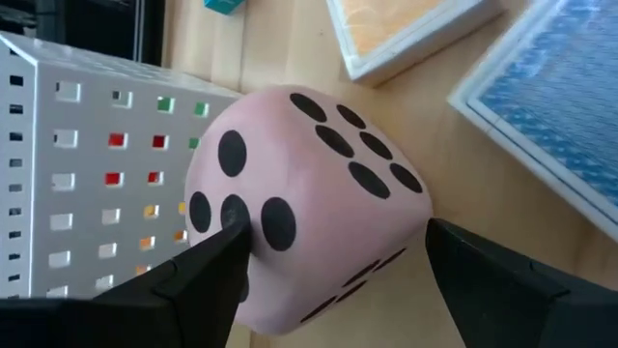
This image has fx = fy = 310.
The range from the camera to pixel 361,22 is 144 mm.
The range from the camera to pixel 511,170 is 124 mm.
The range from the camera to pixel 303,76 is 193 mm.
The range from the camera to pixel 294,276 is 94 mm.
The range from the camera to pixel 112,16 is 313 mm.
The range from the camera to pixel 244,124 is 108 mm.
